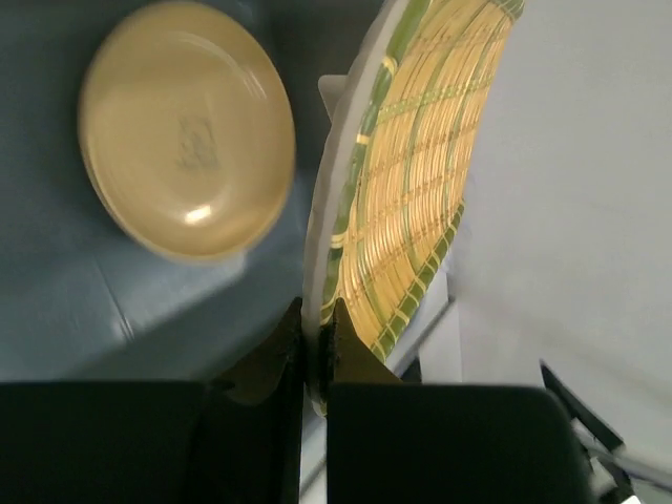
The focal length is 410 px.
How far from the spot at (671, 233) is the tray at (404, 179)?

About 0.622m

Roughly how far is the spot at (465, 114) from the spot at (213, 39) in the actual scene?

About 0.206m

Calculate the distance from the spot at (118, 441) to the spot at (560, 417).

About 0.035m

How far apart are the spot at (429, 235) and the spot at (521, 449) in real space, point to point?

About 0.224m

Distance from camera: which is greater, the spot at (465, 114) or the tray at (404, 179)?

The spot at (465, 114)

